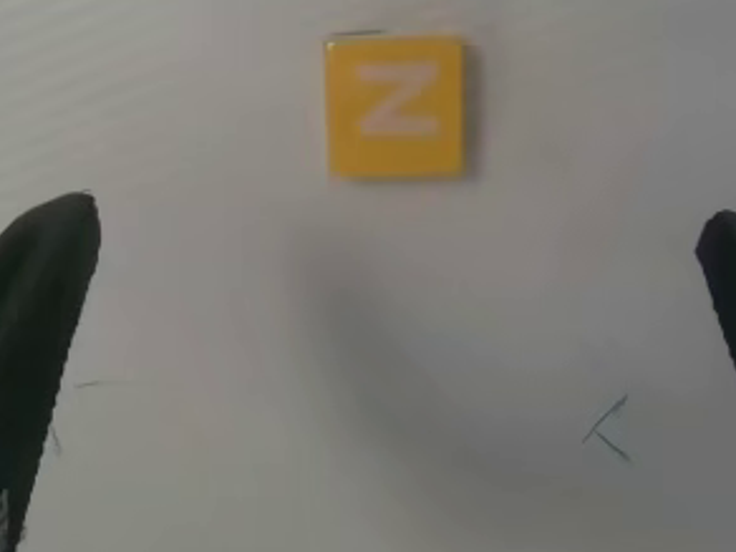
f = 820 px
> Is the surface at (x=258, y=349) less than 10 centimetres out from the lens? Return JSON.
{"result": false}
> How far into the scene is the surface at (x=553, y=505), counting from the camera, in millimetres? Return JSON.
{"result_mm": 220}
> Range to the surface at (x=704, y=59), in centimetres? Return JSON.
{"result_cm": 18.7}
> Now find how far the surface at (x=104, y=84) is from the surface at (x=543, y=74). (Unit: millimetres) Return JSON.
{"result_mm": 103}
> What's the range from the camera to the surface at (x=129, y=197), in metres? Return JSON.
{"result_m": 0.200}
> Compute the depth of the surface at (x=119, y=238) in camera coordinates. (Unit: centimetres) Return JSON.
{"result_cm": 20.3}
